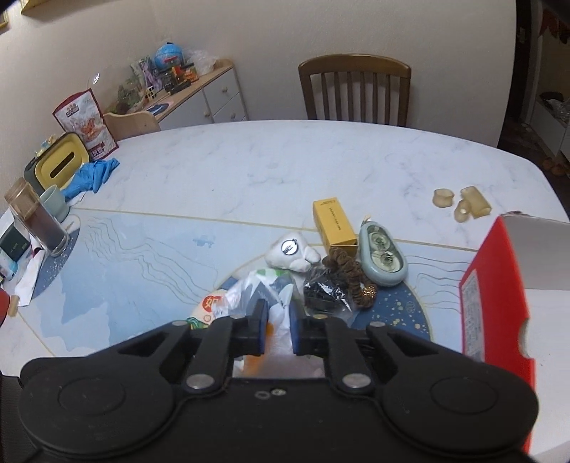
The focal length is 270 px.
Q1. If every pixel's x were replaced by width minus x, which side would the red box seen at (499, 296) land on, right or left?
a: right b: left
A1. b

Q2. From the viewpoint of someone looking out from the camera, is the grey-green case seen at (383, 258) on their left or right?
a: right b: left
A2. a

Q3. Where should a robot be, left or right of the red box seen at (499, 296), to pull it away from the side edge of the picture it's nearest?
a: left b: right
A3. a

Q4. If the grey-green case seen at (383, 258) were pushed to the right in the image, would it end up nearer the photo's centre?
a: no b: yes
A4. a

